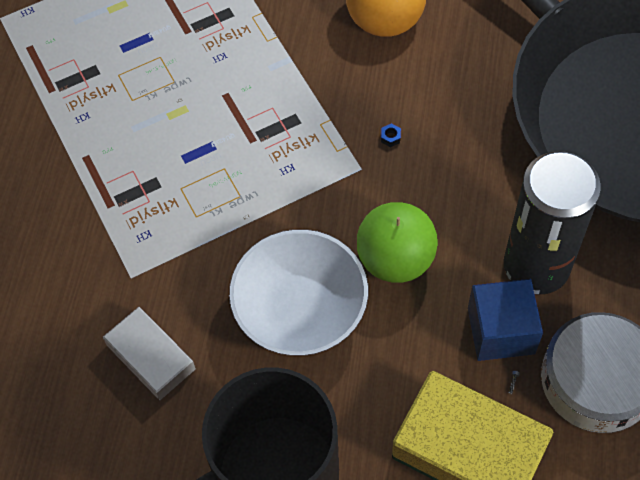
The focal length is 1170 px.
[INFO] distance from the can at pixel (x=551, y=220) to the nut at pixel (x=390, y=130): 22 cm
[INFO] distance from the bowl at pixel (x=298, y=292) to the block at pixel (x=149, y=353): 13 cm
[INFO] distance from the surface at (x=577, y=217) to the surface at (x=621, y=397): 14 cm
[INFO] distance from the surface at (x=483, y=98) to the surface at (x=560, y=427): 30 cm
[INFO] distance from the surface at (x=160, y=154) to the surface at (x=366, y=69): 19 cm
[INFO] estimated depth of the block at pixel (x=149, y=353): 88 cm
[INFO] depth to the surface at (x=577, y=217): 80 cm
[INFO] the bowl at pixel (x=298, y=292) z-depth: 92 cm
